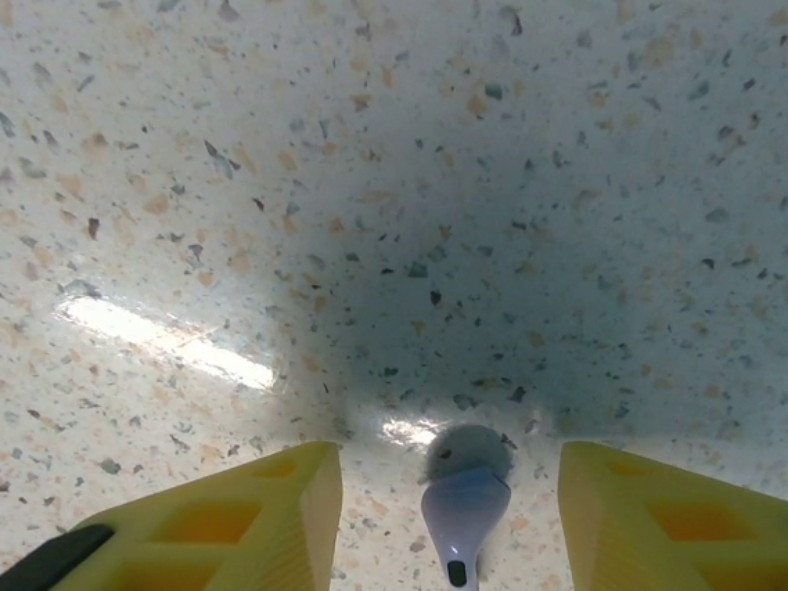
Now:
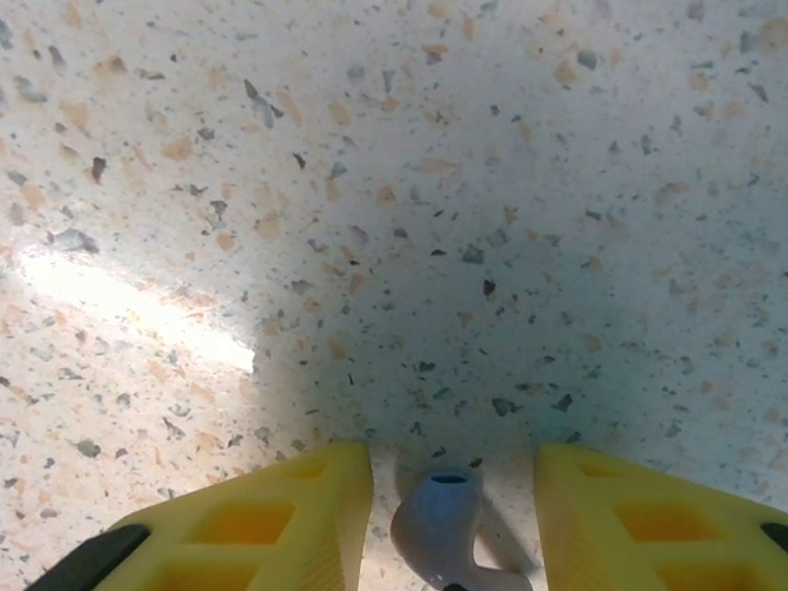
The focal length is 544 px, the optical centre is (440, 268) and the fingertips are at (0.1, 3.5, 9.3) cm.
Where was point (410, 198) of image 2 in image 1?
[356, 226]
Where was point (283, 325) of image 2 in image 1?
[262, 346]
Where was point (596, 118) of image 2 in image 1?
[509, 141]
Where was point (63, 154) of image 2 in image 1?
[63, 218]
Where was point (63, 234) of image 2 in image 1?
[70, 285]
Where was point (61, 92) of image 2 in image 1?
[57, 167]
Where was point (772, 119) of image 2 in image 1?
[667, 125]
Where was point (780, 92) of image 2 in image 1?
[671, 100]
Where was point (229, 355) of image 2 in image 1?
[219, 375]
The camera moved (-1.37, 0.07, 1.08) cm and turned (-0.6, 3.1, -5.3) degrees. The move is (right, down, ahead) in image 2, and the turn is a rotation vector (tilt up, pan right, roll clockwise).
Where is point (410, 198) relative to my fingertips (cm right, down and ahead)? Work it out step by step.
Match in image 1: (356, 226)
Lens distortion: small
With the camera's turn undone = (356, 226) rotated by (0.6, -3.1, 5.3) degrees = (330, 211)
Disparity in x = 330 - 410 = -80 px
Pixels from centre = 330 - 440 = -110 px
Depth = (focal length * move right - pixels from centre * move ahead) / disparity = (544 * (-1.37) - (-110) * 1.08) / (-80) = (-745.28 - (-118.8)) / (-80) = -626.48 / (-80) = 7.8 cm
Right of the camera = (x - centre x) * depth / focal length = (410 - 440) * 7.8 / 544 = -0.4 cm
Down from the camera = (y - centre y) * depth / focal length = (198 - 268) * 7.8 / 544 = -1.0 cm
Offset = (right, down, depth) - fingertips = (-0.4, -1.0, 7.8) - (0.1, 3.5, 9.3) = (-0.5, -4.5, -1.5) cm
Is that point where the fingertips would close? no
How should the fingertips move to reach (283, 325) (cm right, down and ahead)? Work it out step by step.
Match in image 1: (262, 346)
Lens distortion: small
With the camera's turn undone = (262, 346) rotated by (0.6, -3.1, 5.3) degrees = (223, 323)
Disparity in x = 223 - 283 = -60 px
Pixels from centre = 223 - 440 = -217 px
Depth = (focal length * move right - pixels from centre * move ahead) / disparity = (544 * (-1.37) - (-217) * 1.08) / (-60) = (-745.28 - (-234.36)) / (-60) = -510.92 / (-60) = 8.5 cm
Right of the camera = (x - centre x) * depth / focal length = (283 - 440) * 8.5 / 544 = -2.5 cm
Down from the camera = (y - centre y) * depth / focal length = (325 - 268) * 8.5 / 544 = 0.9 cm
Offset = (right, down, depth) - fingertips = (-2.5, 0.9, 8.5) - (0.1, 3.5, 9.3) = (-2.6, -2.6, -0.8) cm
Is that point where the fingertips would close? no
